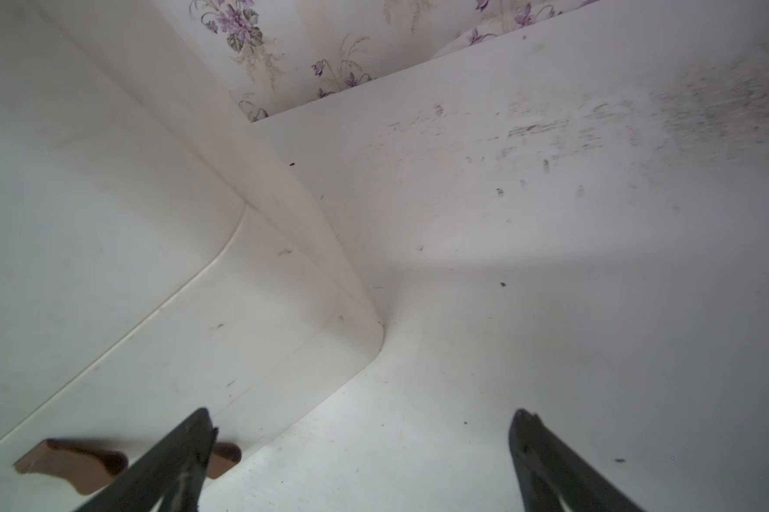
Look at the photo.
To face the handle located at x=70, y=462 head-on, the hand should translate 5 in left and 2 in down.
The handle located at x=70, y=462 appears at a camera distance of 5 in.
